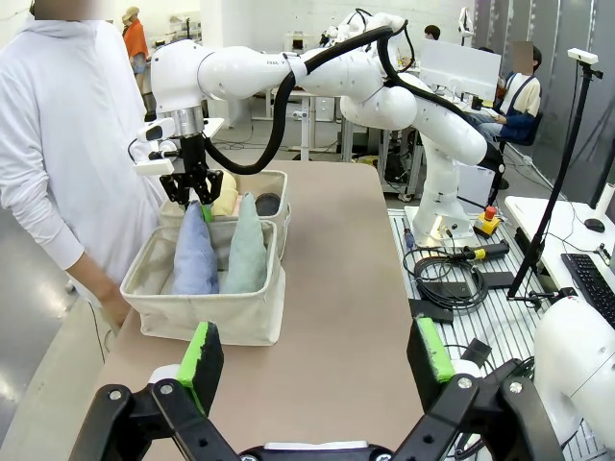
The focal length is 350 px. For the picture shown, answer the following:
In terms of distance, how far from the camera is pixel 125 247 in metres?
0.754

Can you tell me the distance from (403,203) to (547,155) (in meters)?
2.201

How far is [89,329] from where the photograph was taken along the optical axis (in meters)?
1.644

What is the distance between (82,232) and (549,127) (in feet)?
14.333

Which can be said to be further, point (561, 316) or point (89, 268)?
point (89, 268)

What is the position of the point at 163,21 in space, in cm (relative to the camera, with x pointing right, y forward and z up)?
(-198.4, 388.3, 294.2)

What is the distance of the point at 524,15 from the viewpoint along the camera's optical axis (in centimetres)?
328.1

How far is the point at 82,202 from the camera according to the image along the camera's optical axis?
64.7 centimetres

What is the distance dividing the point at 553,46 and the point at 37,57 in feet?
14.763

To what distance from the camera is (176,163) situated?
0.582 m

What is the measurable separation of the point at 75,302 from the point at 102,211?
1.540 meters

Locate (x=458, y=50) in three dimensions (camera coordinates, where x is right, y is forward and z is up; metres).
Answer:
(1.105, 2.131, 1.348)

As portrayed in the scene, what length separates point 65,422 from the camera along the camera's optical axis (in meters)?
1.176

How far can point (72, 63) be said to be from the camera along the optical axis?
54.0cm

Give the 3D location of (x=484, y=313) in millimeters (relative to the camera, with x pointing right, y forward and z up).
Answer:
(490, 863, -218)

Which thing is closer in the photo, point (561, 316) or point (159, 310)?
point (561, 316)

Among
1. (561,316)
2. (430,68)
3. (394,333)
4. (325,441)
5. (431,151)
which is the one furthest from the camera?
(430,68)

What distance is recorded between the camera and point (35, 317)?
1.628 m

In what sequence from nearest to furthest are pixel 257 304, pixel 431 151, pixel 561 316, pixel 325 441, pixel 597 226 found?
pixel 561 316 < pixel 325 441 < pixel 257 304 < pixel 431 151 < pixel 597 226

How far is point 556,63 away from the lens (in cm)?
287.3

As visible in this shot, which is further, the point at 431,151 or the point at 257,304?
the point at 431,151

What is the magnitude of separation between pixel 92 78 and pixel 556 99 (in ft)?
13.908

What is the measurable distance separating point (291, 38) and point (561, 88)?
3342mm
